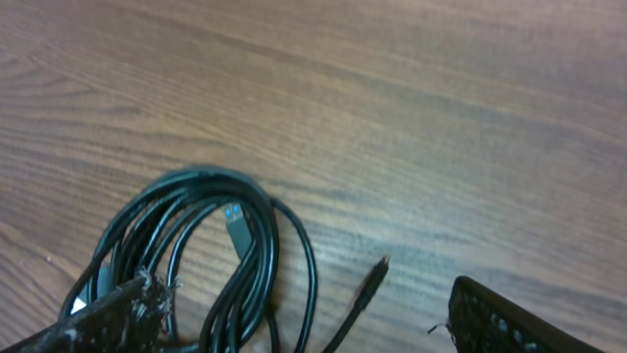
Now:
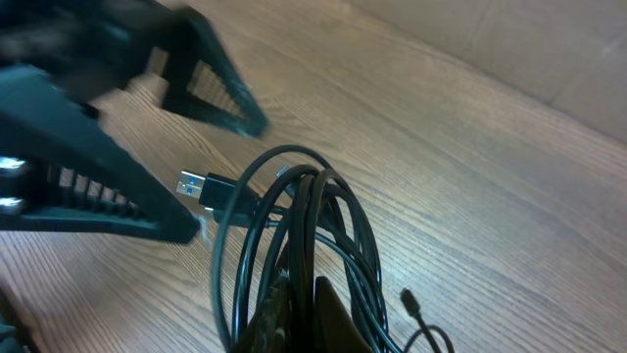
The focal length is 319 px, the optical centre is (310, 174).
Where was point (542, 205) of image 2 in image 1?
[539, 114]
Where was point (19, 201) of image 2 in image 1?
moved
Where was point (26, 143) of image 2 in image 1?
moved
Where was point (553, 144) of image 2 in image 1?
[521, 11]
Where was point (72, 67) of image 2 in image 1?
moved
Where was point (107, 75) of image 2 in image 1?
moved
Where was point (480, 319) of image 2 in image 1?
out of view
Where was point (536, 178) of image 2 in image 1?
[513, 72]
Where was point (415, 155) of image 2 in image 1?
[292, 87]
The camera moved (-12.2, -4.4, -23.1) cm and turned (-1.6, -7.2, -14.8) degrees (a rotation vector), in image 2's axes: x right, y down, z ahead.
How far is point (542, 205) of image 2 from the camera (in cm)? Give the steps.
In image 1: (539, 114)
Lens distortion: small
Corrected for the turn = (539, 114) rotated by (1.6, 7.2, 14.8) degrees = (617, 171)
Parallax in x = 617 − 542 = 75 px
Pixels from centre = 617 − 310 = 307 px
Depth = (focal length × move right − pixels from centre × move ahead) ÷ parallax = (319 × (-12.2) − 307 × (-23.1)) ÷ 75 = (-3891.8 − (-7091.7)) ÷ 75 = 3199.9 ÷ 75 = 42.7 cm
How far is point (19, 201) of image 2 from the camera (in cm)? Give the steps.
In image 1: it moved, so can't triangulate
Estimated depth ≈ 11.5 cm
